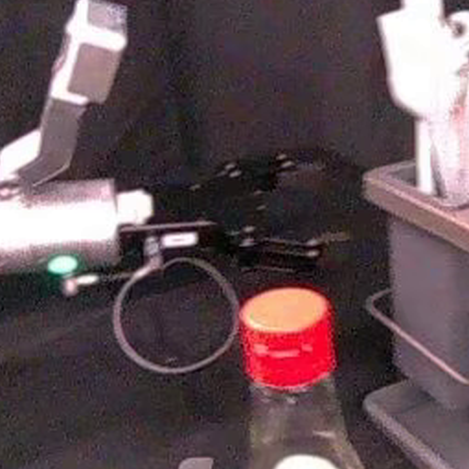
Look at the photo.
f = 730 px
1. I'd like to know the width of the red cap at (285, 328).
2.9 cm
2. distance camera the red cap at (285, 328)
23.2 cm
